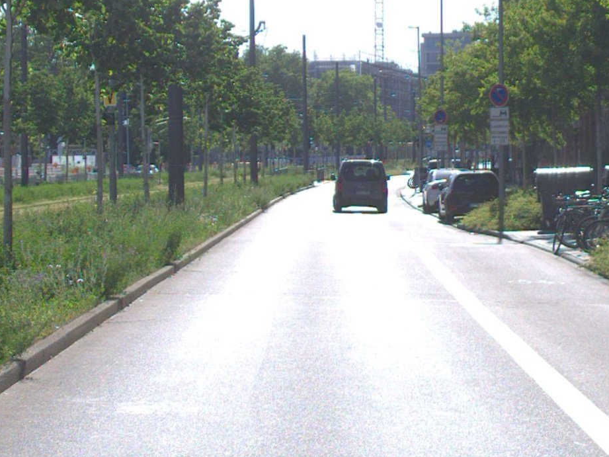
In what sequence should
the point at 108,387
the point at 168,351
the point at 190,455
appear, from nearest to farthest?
the point at 190,455
the point at 108,387
the point at 168,351

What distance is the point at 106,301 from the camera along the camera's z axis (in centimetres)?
2251

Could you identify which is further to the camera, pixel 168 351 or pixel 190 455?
pixel 168 351

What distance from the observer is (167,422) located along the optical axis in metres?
13.8

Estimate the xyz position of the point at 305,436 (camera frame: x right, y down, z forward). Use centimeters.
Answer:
(0, 120, 1316)

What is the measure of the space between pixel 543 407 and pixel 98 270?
9.79 metres

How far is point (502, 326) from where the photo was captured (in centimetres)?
2274

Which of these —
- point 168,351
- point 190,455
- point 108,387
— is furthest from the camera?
point 168,351

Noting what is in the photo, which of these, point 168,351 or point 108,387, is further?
point 168,351

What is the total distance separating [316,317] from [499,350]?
3.99 metres

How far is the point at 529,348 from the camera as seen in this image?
20.1 metres

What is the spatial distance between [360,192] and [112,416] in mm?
63469

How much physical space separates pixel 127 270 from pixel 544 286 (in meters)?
7.88

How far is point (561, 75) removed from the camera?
63648 mm

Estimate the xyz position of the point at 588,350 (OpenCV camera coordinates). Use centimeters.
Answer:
(252, 108, 2008)

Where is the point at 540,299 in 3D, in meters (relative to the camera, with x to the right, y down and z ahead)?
(2.87, 0.86, 27.54)

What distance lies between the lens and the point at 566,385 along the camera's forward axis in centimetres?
1662

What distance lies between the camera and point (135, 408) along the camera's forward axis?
47.6 feet

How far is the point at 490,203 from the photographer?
6342 centimetres

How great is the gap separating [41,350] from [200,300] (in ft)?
30.2

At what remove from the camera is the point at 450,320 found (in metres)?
23.4

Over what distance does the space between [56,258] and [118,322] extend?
3.70 metres
